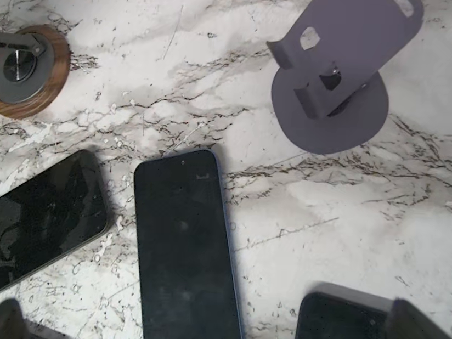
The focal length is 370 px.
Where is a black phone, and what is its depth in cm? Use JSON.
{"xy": [191, 318], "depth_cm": 25.6}
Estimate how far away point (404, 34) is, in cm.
18.2
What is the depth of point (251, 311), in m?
0.26
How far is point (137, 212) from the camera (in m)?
0.29
